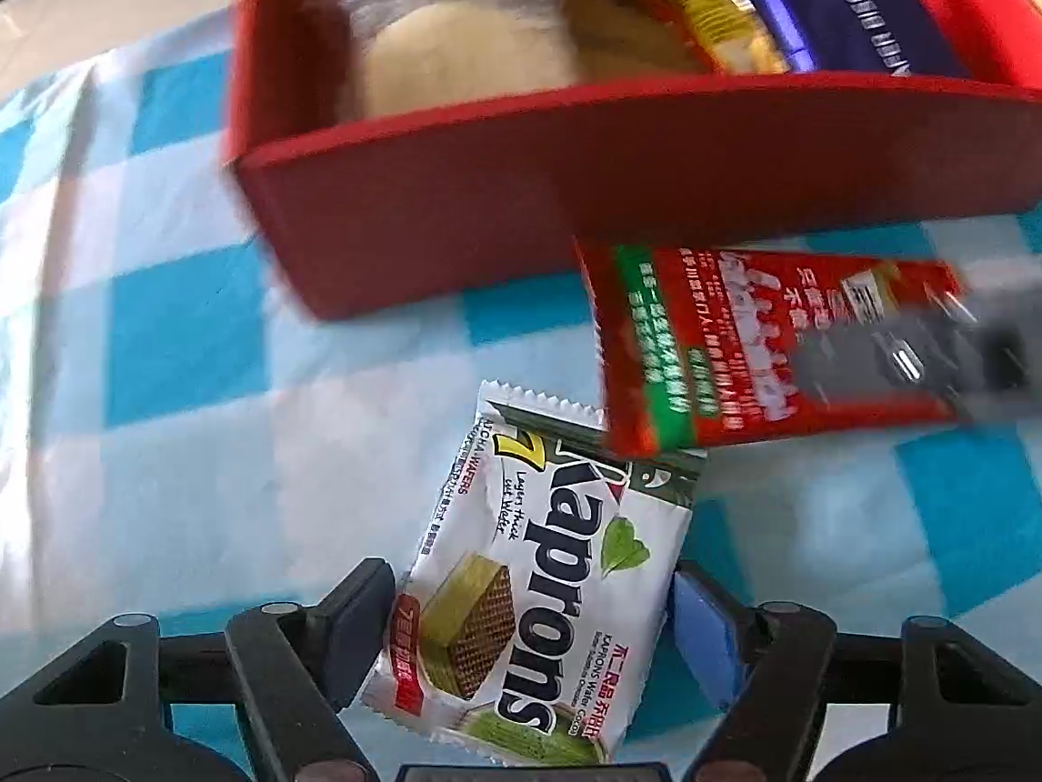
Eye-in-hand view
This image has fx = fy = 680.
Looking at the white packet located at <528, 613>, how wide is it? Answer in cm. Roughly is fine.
It's about 5 cm across.
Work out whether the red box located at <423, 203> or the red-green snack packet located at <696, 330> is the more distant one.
The farther one is the red-green snack packet.
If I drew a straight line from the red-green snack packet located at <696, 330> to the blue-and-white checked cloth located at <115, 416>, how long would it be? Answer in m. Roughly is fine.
Roughly 0.17 m.
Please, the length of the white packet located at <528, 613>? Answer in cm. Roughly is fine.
I'd put the white packet located at <528, 613> at 8 cm.
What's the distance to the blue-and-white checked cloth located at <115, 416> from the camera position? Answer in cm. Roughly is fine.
I'd say 18 cm.
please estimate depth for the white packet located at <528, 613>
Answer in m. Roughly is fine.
0.14 m from the camera.
